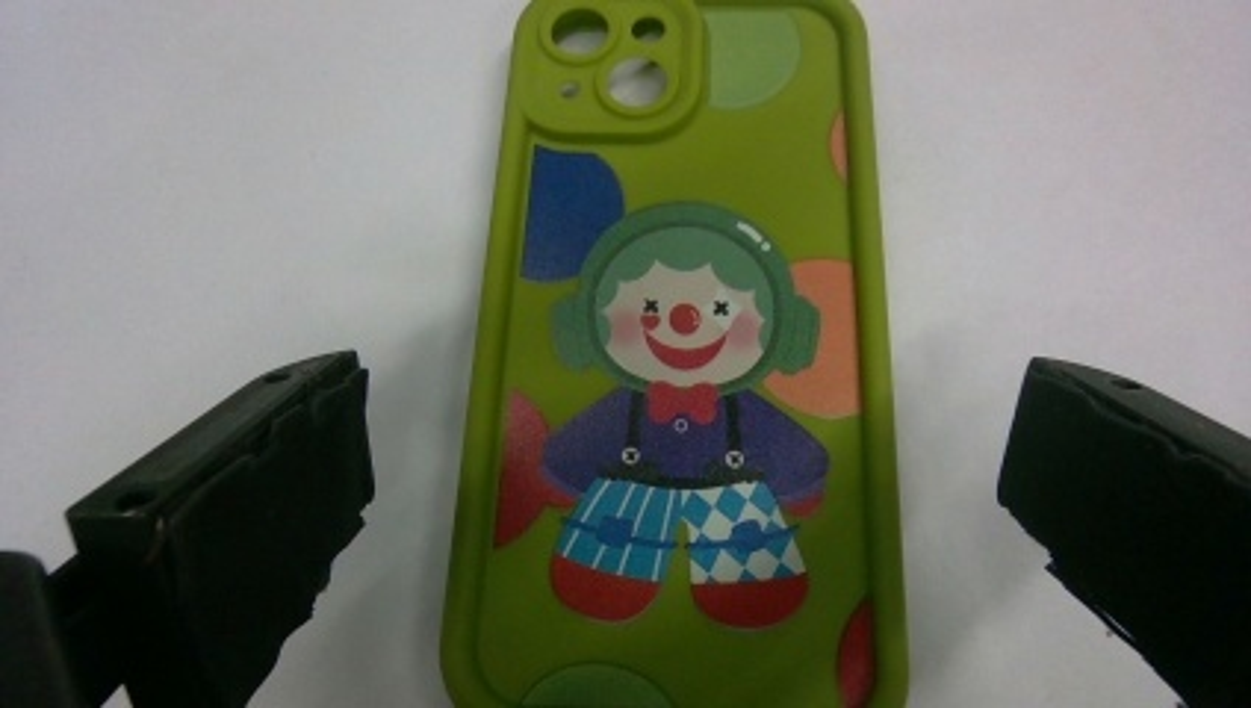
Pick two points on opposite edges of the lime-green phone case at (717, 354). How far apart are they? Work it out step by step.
Real size ≈ 7.4 cm
Edge pixels: (476, 354), (886, 354)
Apparent size = 886 - 476 = 410 px
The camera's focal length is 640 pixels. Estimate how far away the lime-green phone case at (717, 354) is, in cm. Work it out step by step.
Depth = focal length * real size / apparent size = 640 * 7.4 / 410 = 11.6 cm
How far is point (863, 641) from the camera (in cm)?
10.3
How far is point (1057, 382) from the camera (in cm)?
6.8
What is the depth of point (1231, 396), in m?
0.120
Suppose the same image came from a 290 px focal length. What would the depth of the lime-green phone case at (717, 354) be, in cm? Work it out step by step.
Depth = focal length * real size / apparent size = 290 * 7.4 / 410 = 5.2 cm
